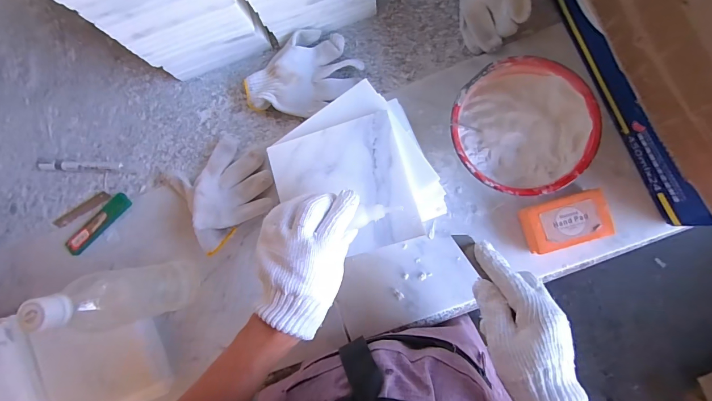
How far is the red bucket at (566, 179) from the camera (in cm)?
44.0
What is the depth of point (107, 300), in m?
0.36
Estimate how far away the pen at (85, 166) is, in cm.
53.9
